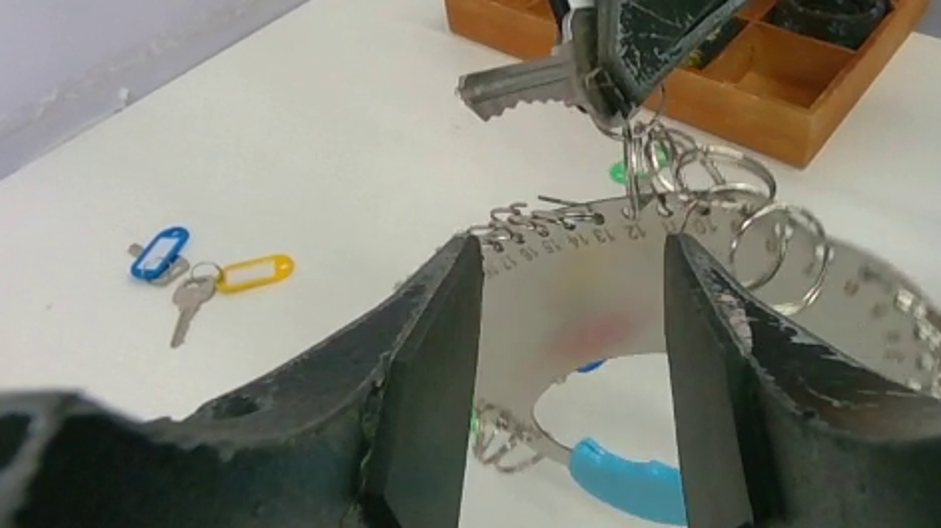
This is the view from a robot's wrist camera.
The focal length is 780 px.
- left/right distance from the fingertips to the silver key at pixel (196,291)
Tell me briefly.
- Close to 24.0 centimetres to the left.
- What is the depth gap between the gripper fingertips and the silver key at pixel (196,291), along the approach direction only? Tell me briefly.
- About 16.4 centimetres.
